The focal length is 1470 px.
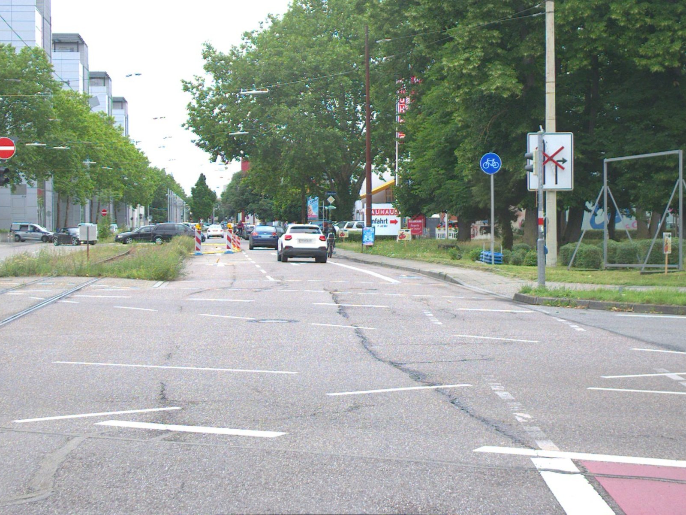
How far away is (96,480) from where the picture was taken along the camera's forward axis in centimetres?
875

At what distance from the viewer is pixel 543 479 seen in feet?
28.9

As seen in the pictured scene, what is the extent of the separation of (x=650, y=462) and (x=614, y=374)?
218 inches

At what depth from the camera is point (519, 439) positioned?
10.5 m

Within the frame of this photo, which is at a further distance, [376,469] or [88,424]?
[88,424]

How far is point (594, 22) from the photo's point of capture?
187ft

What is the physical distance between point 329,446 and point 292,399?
2.78 m

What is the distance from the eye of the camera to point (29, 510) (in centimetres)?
785

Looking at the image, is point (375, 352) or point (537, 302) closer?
point (375, 352)

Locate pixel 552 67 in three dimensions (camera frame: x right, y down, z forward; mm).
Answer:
(10111, -9088, 70894)

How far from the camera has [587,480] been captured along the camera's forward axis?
873 centimetres

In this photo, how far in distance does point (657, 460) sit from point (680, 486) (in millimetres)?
1003

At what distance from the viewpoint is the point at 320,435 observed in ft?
34.8

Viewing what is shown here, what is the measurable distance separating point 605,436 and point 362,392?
3.29 meters

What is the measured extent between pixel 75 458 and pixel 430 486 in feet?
8.12

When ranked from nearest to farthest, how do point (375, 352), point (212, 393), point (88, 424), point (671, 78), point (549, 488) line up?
point (549, 488), point (88, 424), point (212, 393), point (375, 352), point (671, 78)

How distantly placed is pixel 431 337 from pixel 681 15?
3913 centimetres

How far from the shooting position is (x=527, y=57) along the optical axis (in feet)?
197

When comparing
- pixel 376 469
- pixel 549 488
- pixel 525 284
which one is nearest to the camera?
pixel 549 488

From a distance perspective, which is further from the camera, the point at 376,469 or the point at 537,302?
the point at 537,302

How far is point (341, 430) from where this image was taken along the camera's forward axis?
423 inches

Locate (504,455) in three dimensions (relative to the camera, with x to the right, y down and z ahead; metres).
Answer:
(1.07, 1.30, 9.72)

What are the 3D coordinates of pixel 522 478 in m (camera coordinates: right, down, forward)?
(1.08, 1.32, 8.89)
